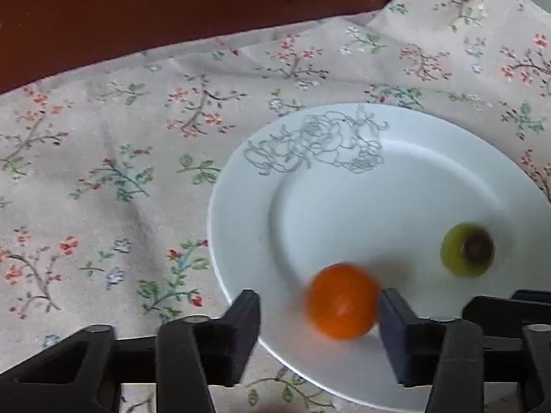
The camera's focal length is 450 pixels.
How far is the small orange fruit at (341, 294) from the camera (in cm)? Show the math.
Actual size ≈ 3.4 cm
Opposite edges: (336, 340), (346, 263)
Size in the image = √((346 − 336)² + (340 − 263)²) = 78 px
Distance = focal length × actual size ÷ size in the image = 450 × 3.4 ÷ 78 = 19.6 cm
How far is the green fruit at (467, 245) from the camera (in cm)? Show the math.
Actual size ≈ 2.7 cm
Opposite edges: (467, 223), (467, 277)
Size in the image = 277 − 223 = 54 px
Distance = focal length × actual size ÷ size in the image = 450 × 2.7 ÷ 54 = 22.5 cm
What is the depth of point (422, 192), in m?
0.27
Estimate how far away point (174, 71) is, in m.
0.30
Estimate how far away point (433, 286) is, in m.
0.22
